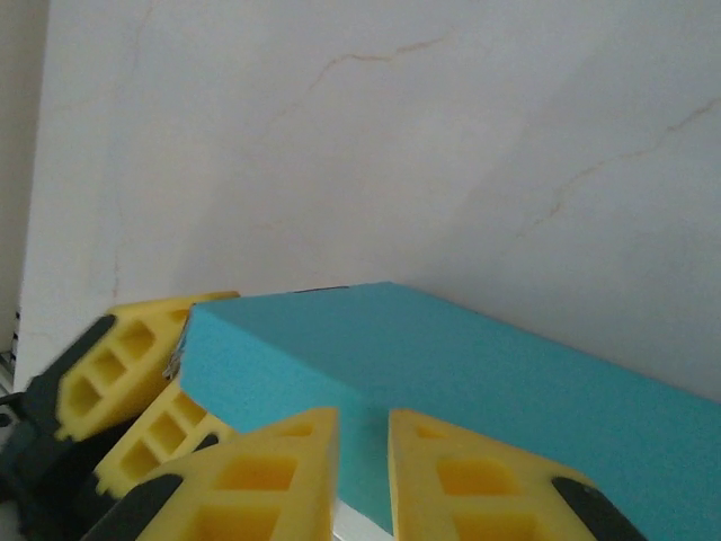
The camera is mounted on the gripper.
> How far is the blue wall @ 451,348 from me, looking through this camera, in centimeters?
15.1 centimeters
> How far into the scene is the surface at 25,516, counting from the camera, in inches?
5.5 inches
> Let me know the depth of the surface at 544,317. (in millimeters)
205 millimeters
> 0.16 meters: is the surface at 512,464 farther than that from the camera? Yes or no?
no
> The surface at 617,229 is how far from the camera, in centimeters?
18.8 centimeters
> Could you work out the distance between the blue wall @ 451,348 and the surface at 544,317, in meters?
0.077 meters
